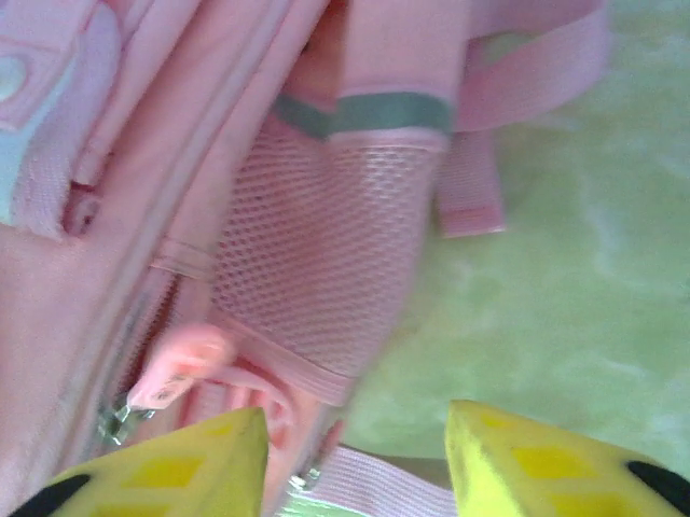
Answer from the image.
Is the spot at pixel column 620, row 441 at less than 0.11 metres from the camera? no
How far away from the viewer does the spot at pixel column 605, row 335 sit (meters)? 0.162 metres
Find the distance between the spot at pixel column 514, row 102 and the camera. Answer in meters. 0.166 metres
